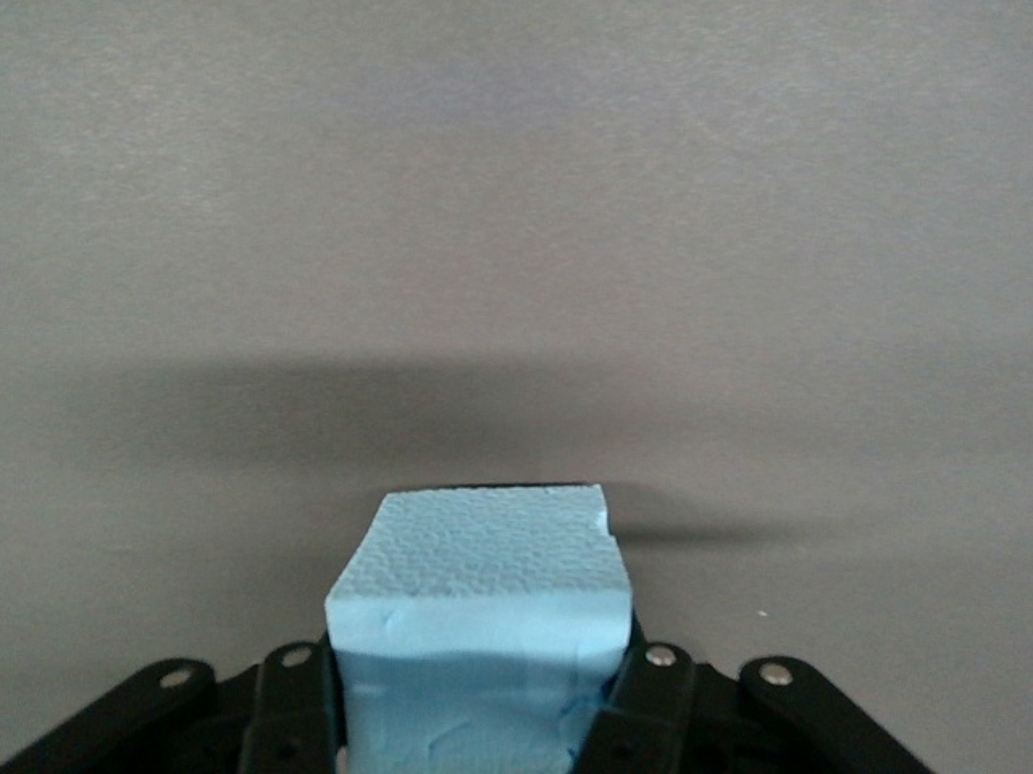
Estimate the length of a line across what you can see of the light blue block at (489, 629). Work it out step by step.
Real span ≈ 5.8 cm
Edge pixels: (328, 629), (628, 629)
Apparent span = 628 - 328 = 300 px
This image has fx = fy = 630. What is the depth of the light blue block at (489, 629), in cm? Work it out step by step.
Distance from the camera = focal length * real span / apparent span = 630 * 5.8 / 300 = 12.2 cm
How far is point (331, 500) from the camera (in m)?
0.186
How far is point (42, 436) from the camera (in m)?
0.185
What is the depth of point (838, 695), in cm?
10.2
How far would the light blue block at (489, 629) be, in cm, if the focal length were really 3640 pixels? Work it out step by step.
Distance from the camera = focal length * real span / apparent span = 3640 * 5.8 / 300 = 70.4 cm
